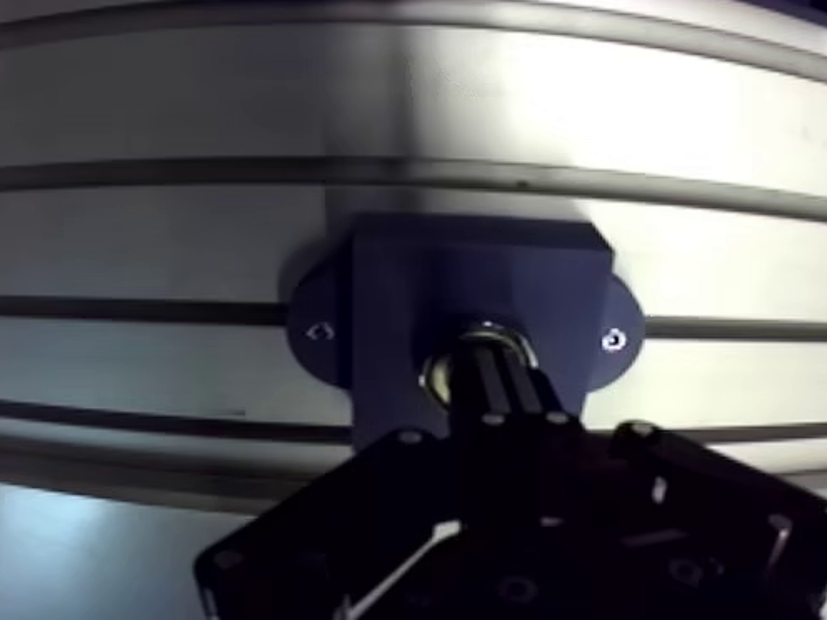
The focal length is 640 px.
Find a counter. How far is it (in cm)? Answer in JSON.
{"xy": [97, 210], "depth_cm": 19.6}
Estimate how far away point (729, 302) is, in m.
0.21
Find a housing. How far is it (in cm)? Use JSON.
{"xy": [412, 277], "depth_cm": 17.8}
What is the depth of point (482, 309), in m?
0.18
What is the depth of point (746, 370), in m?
0.22
